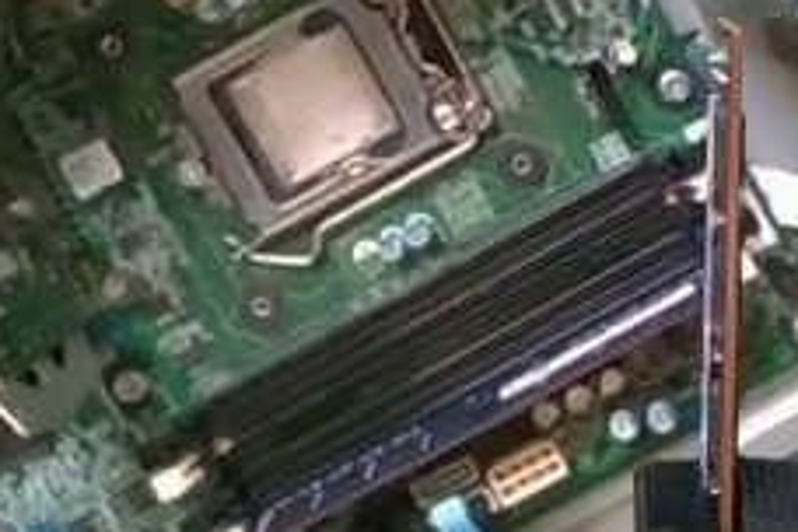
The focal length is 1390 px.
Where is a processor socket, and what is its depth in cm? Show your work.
Location: (344, 99)
Endpoints: (213, 169), (449, 39)
Size in the image = sqrt((449 - 213)^2 + (169 - 39)^2) = 269 px
Physical size: about 6.7 cm
Depth = focal length * physical size / size in the image = 1390 * 6.7 / 269 = 34.6 cm
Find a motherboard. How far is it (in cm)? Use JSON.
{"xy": [159, 141], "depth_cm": 34.7}
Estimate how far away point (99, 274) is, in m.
0.34
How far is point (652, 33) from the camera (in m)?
0.35
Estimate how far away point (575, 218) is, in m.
0.35
